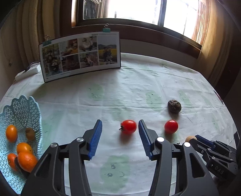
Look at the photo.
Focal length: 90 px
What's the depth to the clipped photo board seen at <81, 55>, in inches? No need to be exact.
I'd estimate 10 in.
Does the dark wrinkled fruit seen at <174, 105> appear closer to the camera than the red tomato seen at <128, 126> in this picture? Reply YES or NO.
NO.
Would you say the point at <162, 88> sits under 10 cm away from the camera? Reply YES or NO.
NO.
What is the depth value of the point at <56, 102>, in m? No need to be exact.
I'd say 0.20 m.
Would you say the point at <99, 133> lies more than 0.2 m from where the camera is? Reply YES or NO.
NO.
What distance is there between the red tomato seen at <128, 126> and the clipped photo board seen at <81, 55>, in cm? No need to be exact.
26 cm
